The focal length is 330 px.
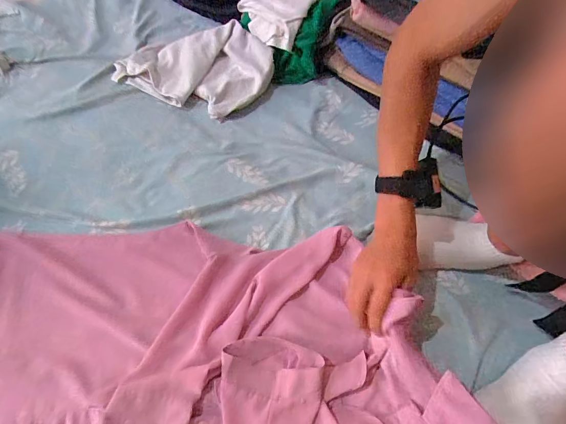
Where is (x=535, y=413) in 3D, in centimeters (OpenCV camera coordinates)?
(31.6, 25.3, 41.9)

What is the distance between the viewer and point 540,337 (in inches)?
18.72

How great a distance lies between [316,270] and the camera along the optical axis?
1.630 feet

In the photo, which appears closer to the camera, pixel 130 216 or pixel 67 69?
pixel 130 216

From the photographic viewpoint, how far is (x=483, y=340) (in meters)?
0.480

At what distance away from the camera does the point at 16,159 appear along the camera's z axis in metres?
0.575

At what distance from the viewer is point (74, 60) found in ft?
2.216

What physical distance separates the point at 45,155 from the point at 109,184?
0.136 meters

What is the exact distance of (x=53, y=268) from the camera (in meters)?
0.491

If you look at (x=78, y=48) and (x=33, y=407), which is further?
(x=78, y=48)

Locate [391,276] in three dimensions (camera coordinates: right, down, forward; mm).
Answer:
(132, 79, 409)

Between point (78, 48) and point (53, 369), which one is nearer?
point (53, 369)

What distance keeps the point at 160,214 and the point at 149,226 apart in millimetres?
25

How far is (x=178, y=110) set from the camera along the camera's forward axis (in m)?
0.658

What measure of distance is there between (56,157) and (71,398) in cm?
39.7

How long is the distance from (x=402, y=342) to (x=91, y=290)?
1.421 feet

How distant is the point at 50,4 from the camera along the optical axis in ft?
2.542

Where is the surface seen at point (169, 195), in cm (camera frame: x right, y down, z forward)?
(-19.1, -2.7, 56.2)

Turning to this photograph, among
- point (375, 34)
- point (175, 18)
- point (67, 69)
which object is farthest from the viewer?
point (175, 18)

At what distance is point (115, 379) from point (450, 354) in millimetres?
452

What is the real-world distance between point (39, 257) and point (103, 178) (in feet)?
0.519

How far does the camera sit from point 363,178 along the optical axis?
1.984 feet

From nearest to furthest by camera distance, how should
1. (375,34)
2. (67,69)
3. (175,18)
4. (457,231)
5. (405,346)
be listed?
(405,346), (457,231), (375,34), (67,69), (175,18)
